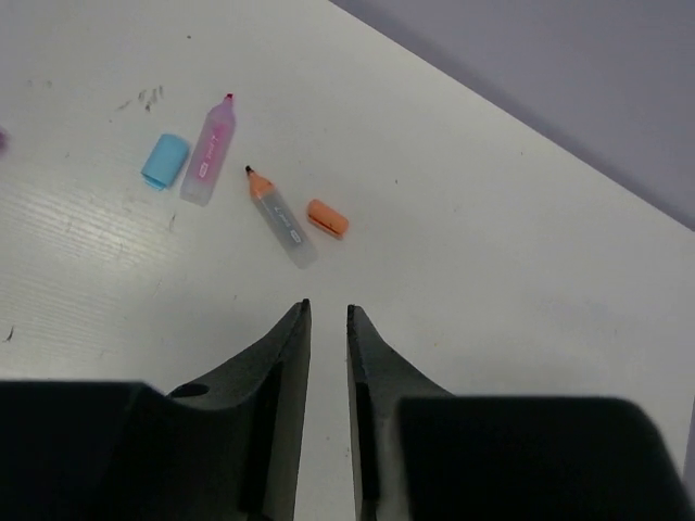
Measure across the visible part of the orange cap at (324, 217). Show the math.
True size ~ 4.2 cm
Edge pixels: (307, 207), (345, 230)
Size in the image = sqrt((345 - 307)**2 + (230 - 207)**2) = 44 px
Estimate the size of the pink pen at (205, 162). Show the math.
True size ~ 10.4 cm
Edge pixels: (192, 202), (230, 93)
Size in the image = sqrt((230 - 192)**2 + (202 - 93)**2) = 115 px
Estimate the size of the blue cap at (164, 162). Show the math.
True size ~ 4.7 cm
Edge pixels: (151, 186), (179, 137)
Size in the image = sqrt((179 - 151)**2 + (186 - 137)**2) = 56 px
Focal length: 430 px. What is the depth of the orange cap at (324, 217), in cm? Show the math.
Distance from the camera = focal length * true size / size in the image = 430 * 4.2 / 44 = 41.0 cm
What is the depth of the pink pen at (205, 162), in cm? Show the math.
Distance from the camera = focal length * true size / size in the image = 430 * 10.4 / 115 = 38.9 cm
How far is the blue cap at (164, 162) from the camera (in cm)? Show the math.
Distance from the camera = focal length * true size / size in the image = 430 * 4.7 / 56 = 36.1 cm
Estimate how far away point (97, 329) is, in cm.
33.7
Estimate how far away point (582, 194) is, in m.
0.57
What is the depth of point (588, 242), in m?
0.57
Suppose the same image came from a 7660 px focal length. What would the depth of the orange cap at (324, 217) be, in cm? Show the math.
Distance from the camera = focal length * true size / size in the image = 7660 * 4.2 / 44 = 731.2 cm
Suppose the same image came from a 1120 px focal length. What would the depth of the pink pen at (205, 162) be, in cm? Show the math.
Distance from the camera = focal length * true size / size in the image = 1120 * 10.4 / 115 = 101.3 cm
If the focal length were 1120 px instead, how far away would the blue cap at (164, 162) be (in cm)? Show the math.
Distance from the camera = focal length * true size / size in the image = 1120 * 4.7 / 56 = 94.0 cm
